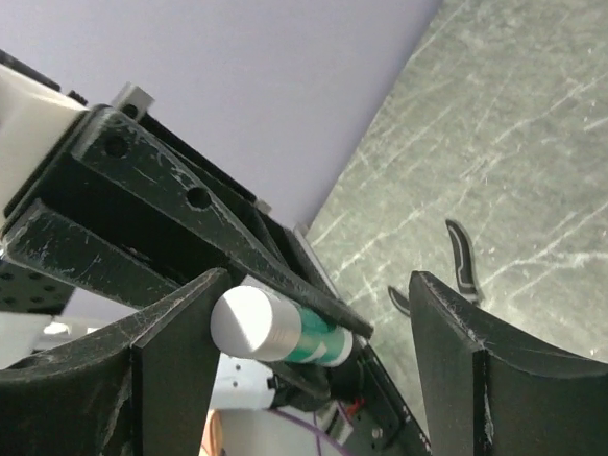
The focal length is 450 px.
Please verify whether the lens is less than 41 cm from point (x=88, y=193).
yes
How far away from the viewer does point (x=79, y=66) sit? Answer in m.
0.560 m from the camera.
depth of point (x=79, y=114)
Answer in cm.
The depth is 17.3 cm.
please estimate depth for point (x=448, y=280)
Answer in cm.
Estimated at 52.9 cm.
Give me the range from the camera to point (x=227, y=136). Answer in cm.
It's roughly 67.4 cm from the lens.
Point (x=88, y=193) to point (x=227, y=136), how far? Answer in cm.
Just about 52.6 cm.
